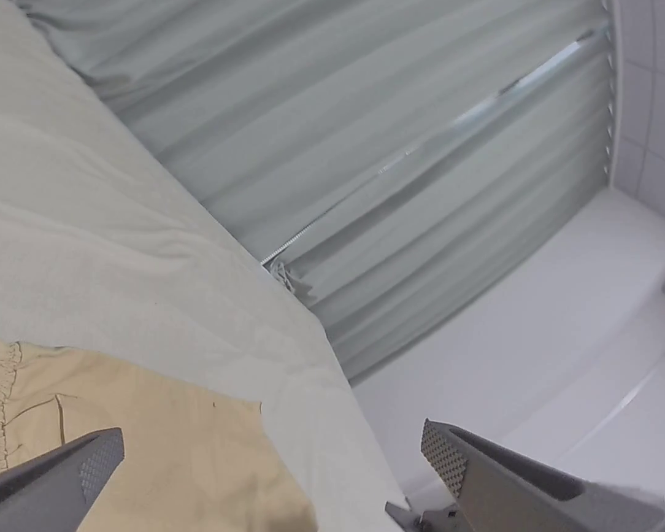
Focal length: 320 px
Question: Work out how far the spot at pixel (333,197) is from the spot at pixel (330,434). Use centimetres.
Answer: Approximately 93.3 cm

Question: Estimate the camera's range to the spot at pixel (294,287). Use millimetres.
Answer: Approximately 1579 mm

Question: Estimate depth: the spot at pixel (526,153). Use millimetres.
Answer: Approximately 1644 mm

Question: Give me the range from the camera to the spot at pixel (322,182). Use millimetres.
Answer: Approximately 1302 mm

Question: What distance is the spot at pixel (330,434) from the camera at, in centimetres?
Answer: Approximately 80.7 cm

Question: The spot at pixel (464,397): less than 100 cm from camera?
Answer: No

